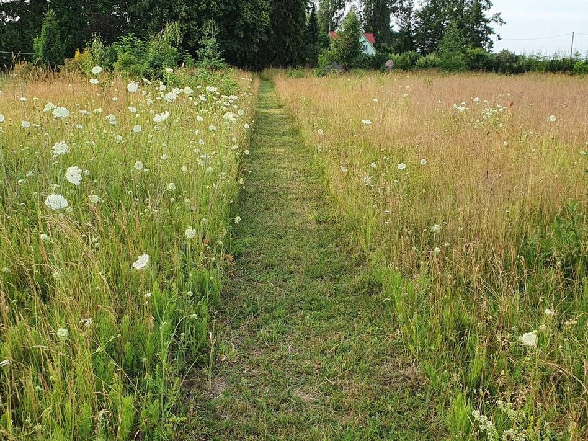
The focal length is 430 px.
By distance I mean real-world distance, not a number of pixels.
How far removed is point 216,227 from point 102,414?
2.32m

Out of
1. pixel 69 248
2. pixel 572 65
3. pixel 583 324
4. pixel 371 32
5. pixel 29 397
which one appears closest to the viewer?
pixel 29 397

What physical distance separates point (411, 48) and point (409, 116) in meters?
53.1

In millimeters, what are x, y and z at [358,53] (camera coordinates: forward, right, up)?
(32418, 4895, 12662)

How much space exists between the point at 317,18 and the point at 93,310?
49783 mm

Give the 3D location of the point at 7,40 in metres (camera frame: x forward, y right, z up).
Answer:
(29.55, -18.65, 11.79)

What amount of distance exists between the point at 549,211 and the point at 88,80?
8406 mm

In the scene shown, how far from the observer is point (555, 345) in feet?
7.23

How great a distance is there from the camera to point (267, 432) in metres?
2.12

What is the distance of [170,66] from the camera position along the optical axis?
11436 millimetres

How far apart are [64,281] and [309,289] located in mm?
1671

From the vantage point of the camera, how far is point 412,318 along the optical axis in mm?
2787

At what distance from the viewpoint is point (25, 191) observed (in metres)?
3.73

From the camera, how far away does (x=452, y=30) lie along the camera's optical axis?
36848 millimetres

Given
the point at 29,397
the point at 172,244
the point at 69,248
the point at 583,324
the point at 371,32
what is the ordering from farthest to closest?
1. the point at 371,32
2. the point at 172,244
3. the point at 69,248
4. the point at 583,324
5. the point at 29,397

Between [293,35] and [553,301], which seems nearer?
[553,301]

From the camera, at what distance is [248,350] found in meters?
2.72

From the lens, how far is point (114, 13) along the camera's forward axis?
31.7 m

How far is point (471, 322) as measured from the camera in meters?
2.53

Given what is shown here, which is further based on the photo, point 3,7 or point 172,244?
point 3,7

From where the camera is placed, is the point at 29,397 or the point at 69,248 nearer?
the point at 29,397

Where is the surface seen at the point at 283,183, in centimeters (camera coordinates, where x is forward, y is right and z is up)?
(611, -15, 52)

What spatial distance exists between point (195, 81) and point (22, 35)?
26912 mm
